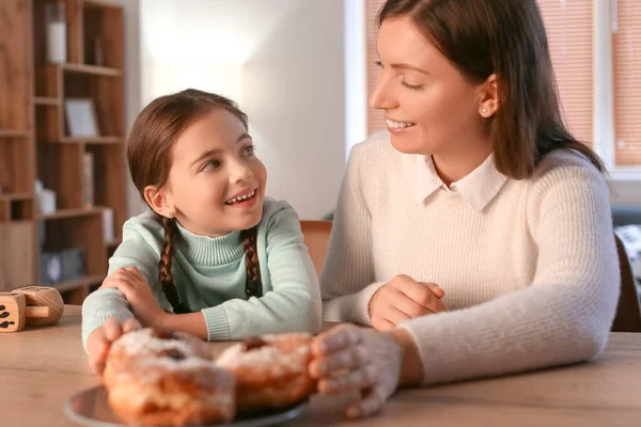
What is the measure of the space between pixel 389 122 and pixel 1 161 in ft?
11.6

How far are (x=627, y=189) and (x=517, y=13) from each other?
13.1 feet

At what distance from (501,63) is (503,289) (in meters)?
0.37

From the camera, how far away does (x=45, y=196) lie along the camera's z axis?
4688 millimetres

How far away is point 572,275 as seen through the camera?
3.72ft

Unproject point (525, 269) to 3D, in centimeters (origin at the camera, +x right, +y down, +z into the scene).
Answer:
(33, 9, 143)

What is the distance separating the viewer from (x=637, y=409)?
87 cm

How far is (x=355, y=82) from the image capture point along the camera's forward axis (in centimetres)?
555

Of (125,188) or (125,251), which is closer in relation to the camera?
(125,251)

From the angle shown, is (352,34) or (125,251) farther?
(352,34)

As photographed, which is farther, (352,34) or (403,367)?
(352,34)

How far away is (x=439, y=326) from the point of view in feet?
3.26

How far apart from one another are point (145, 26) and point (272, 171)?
3.88ft

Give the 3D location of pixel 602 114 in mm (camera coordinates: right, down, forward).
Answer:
(1629, -572, 5113)

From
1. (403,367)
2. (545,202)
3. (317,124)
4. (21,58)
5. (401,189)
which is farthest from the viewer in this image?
(317,124)

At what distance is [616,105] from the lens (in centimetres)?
511

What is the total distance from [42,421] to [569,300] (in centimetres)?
63

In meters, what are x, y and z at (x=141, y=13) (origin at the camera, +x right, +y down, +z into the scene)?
(-1.09, -1.22, 5.38)

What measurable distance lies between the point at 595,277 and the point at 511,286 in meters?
0.32

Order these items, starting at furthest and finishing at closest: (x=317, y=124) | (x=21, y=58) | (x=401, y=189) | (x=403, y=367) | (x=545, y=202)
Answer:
(x=317, y=124) > (x=21, y=58) > (x=401, y=189) > (x=545, y=202) > (x=403, y=367)

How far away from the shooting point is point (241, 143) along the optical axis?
144 centimetres

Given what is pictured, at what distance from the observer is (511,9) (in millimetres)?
1335

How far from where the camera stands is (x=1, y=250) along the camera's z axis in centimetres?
425
